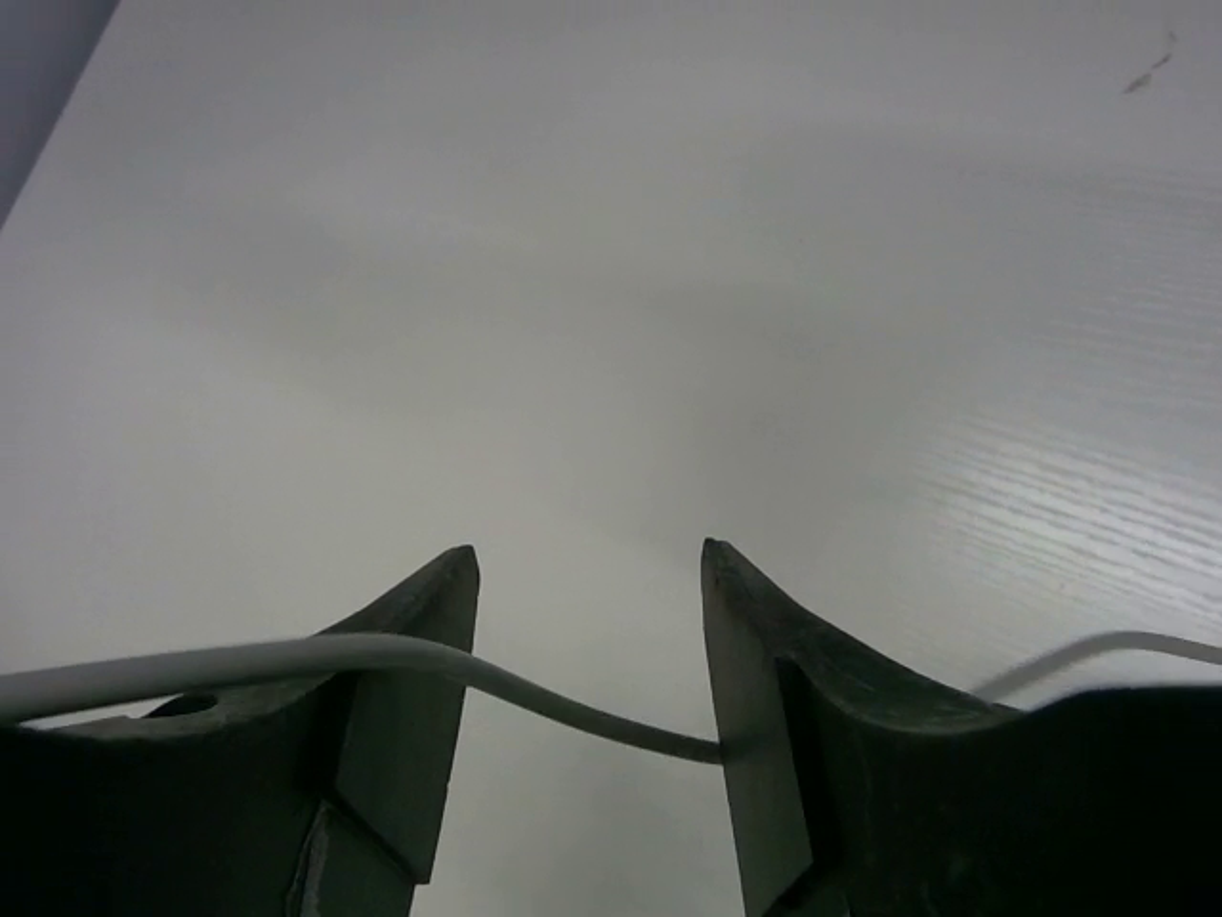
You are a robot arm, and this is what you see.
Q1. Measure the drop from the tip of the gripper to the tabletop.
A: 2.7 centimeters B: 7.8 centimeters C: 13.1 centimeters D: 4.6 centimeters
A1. C

